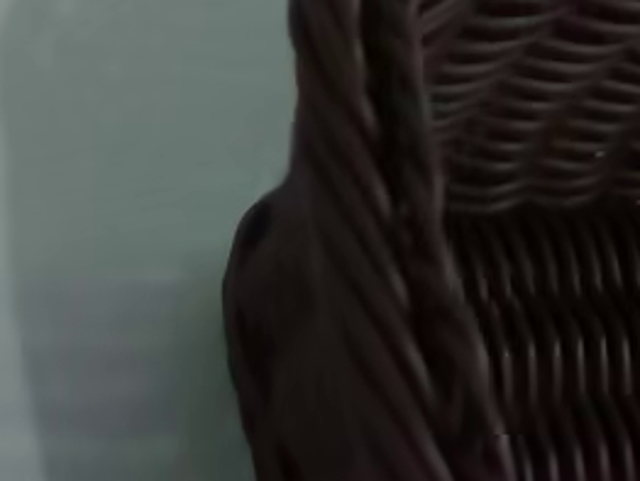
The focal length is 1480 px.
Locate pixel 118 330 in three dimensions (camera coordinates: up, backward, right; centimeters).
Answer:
(-1.6, -26.5, -3.6)

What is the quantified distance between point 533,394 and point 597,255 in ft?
0.121

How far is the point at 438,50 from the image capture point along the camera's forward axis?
0.237 m

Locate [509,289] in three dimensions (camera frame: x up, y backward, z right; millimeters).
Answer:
(-10, -303, 37)

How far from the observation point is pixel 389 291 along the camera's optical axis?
17.1 centimetres

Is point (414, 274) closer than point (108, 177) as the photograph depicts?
Yes

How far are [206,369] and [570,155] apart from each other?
8.2 cm

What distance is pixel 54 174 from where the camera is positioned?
0.887 feet

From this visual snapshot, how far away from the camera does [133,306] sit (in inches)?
10.57

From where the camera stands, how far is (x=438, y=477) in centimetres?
16.8

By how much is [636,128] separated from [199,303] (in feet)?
0.295

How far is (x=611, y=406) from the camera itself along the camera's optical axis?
307 millimetres

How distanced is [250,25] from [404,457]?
0.511 ft

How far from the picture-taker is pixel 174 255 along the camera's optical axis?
10.90 inches

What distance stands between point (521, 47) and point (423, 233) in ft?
0.271

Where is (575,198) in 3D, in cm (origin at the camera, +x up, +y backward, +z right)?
(0.9, -31.5, 5.2)

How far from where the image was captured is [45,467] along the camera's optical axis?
249 mm

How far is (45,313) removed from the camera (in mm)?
259

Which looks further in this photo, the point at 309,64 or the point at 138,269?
the point at 138,269
